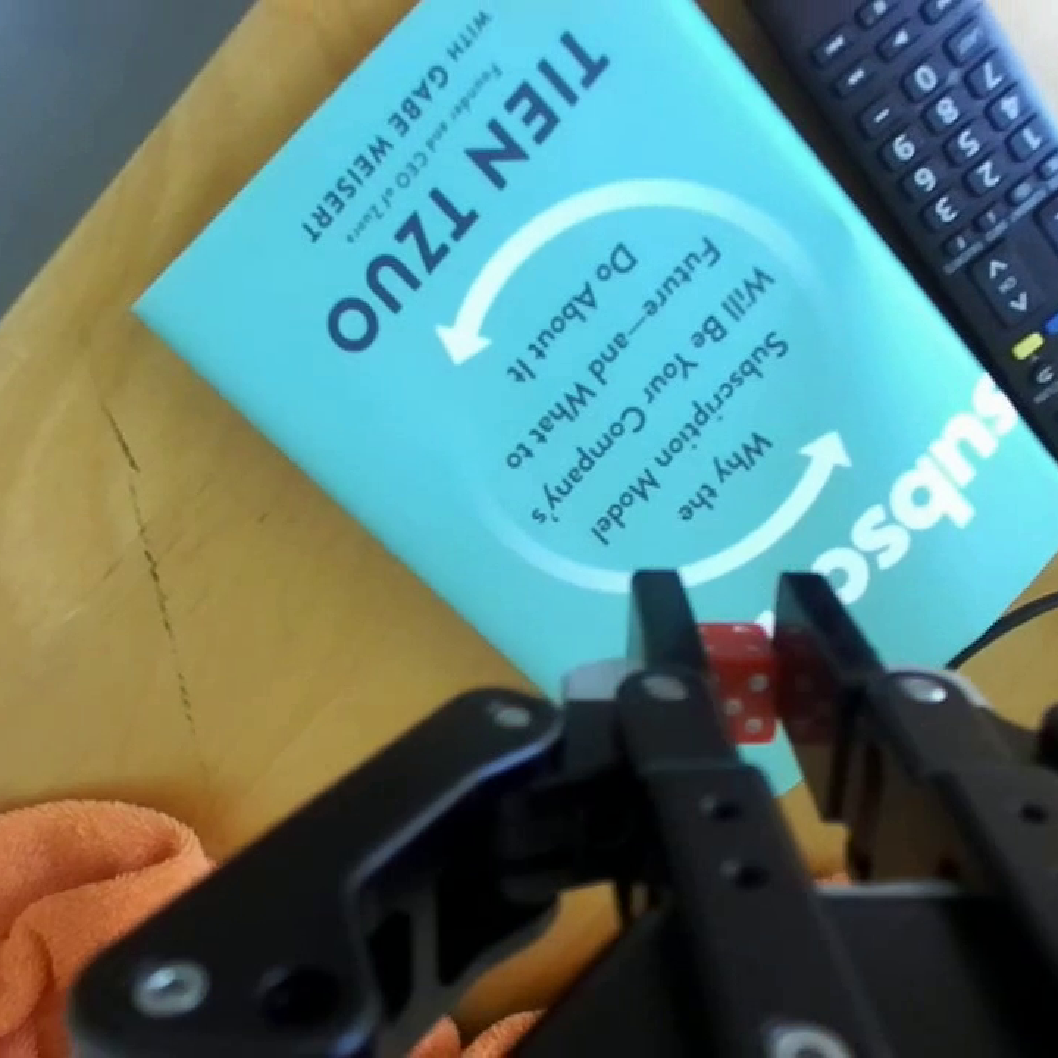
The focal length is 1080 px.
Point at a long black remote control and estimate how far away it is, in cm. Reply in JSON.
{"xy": [1011, 240], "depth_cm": 30.0}
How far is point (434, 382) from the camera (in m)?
0.294
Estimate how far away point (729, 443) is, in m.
0.307
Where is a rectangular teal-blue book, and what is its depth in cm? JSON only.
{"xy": [547, 303], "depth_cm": 29.1}
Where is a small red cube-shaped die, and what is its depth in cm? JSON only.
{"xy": [742, 670], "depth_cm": 16.3}
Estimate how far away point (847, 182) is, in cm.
30.5
